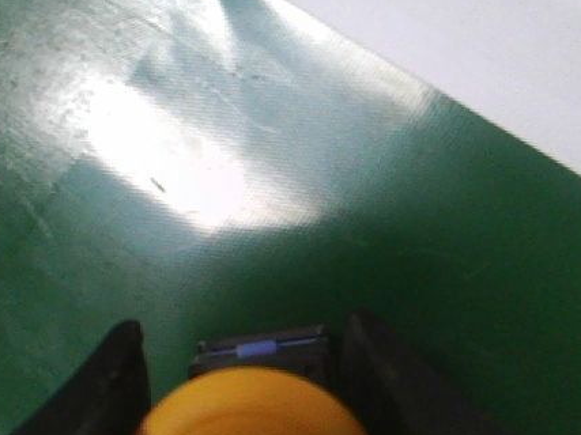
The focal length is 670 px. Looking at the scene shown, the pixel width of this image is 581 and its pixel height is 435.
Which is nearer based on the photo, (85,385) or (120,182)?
(85,385)

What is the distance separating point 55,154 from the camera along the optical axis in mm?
167

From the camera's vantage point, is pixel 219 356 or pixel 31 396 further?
pixel 31 396

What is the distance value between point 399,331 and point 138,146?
0.079 meters

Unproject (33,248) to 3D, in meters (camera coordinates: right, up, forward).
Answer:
(-0.065, -0.008, 0.165)

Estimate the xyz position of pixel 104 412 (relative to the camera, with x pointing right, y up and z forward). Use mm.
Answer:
(-23, -24, 84)

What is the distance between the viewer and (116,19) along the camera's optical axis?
16.8 cm

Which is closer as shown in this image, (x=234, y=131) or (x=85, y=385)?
(x=85, y=385)

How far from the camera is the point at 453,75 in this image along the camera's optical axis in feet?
0.802

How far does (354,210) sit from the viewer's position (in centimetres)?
16.7

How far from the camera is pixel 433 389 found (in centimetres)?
8.9

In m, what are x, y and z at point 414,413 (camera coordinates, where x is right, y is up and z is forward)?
(0.015, -0.023, 0.083)

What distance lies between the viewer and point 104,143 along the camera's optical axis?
167 mm

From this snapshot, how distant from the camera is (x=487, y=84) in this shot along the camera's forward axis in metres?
0.244

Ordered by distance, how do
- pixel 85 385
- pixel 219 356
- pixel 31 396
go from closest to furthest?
pixel 85 385 < pixel 219 356 < pixel 31 396

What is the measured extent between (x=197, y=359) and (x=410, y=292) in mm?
70

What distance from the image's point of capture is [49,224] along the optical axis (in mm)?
166

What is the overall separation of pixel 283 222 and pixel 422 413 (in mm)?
88

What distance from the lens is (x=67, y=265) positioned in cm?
16.5

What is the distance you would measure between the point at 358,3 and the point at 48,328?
15.8cm

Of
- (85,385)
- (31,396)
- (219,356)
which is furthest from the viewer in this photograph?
(31,396)

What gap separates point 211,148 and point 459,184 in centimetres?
6.1

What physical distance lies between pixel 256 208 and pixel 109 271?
40 millimetres
